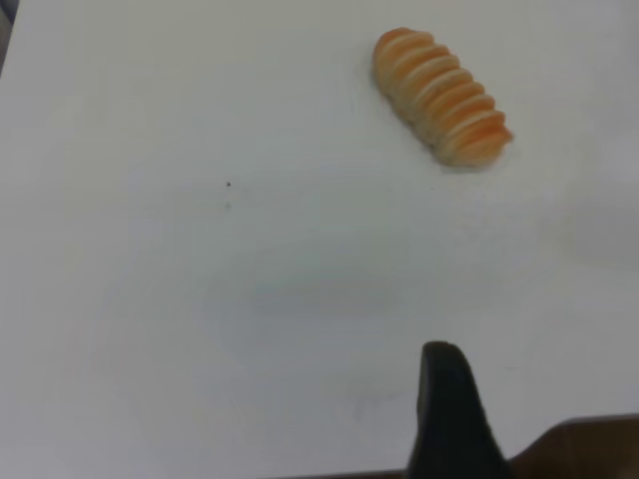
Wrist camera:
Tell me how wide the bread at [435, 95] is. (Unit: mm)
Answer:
55
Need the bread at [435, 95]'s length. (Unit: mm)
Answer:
126
